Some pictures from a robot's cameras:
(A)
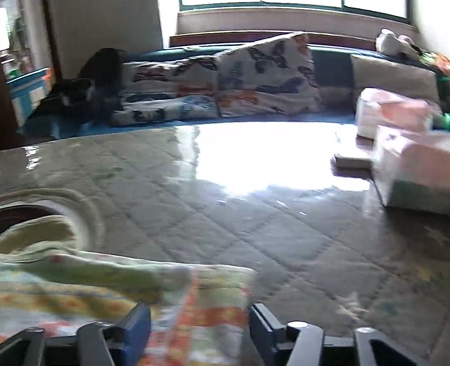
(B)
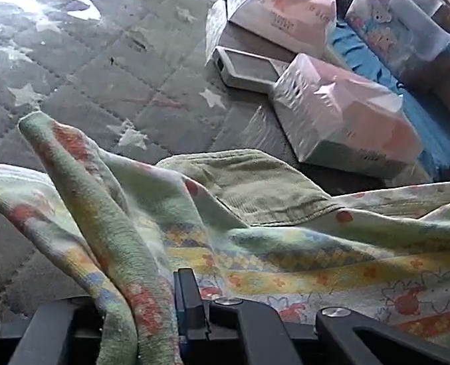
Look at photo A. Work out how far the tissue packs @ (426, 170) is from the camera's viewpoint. 24.0 centimetres
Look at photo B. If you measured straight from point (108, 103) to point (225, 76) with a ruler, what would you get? 12.7 centimetres
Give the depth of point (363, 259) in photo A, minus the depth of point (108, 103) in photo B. -11.8 centimetres
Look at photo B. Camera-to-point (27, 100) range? 29.1 centimetres
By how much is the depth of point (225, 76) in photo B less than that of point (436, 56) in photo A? 133.0 centimetres
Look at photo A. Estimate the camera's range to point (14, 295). 14.9 centimetres
